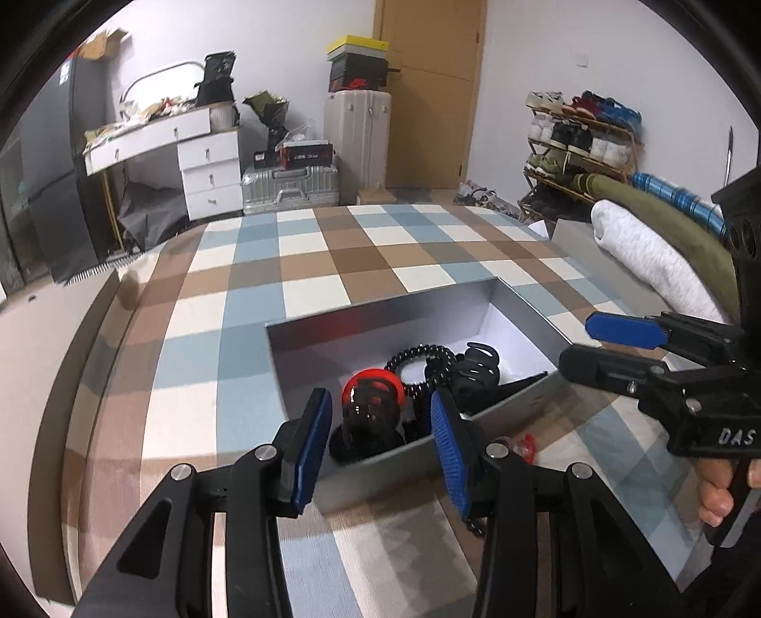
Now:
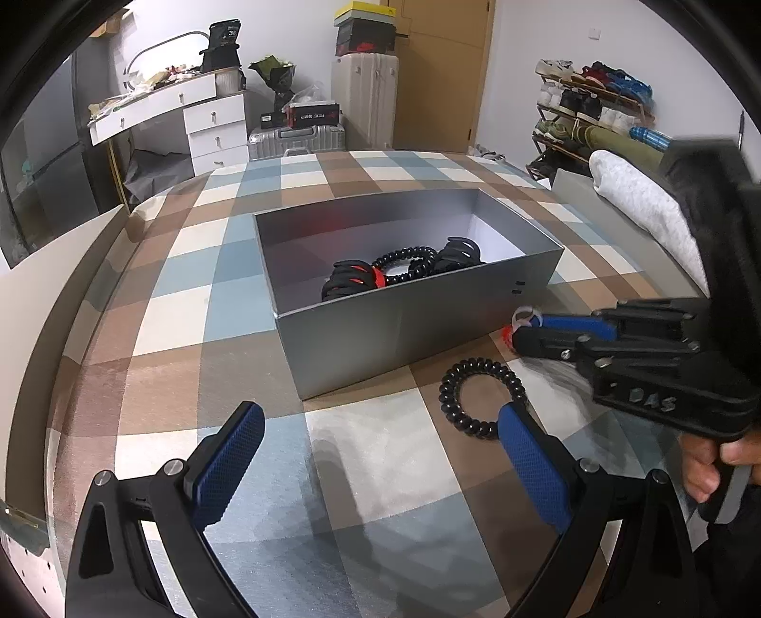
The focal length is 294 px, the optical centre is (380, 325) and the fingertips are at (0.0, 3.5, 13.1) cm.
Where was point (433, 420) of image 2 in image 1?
[455, 531]
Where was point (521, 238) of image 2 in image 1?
[538, 335]
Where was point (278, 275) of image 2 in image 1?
[288, 380]
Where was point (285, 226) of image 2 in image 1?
[297, 333]
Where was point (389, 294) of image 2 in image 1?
[419, 449]
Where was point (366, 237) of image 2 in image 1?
[380, 339]
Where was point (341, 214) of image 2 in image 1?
[355, 319]
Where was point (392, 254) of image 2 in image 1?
[407, 352]
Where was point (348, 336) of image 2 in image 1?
[376, 477]
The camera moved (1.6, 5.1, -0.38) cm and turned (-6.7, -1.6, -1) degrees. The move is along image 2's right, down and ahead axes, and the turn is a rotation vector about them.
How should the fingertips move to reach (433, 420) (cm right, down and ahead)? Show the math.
Match in image 1: (455, 531)
Lens distortion: too large to triangulate
Depth ~ 14.9 cm
Right of the camera ~ 2.8 cm
Down from the camera ~ 5.1 cm
Offset = (right, down, depth) - fingertips = (2.8, 5.1, 14.9) - (0.0, 3.5, 13.1) = (2.8, 1.6, 1.8) cm
Is that point where the fingertips would close? no
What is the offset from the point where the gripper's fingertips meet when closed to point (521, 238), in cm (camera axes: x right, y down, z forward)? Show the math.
Match in image 1: (538, 335)
Lens distortion: too large to triangulate
Depth ~ 19.5 cm
Right of the camera ~ 10.6 cm
Down from the camera ~ -6.5 cm
Offset = (right, down, depth) - fingertips = (10.6, -6.5, 19.5) - (0.0, 3.5, 13.1) = (10.6, -10.0, 6.4) cm
Is that point where the fingertips would close? no
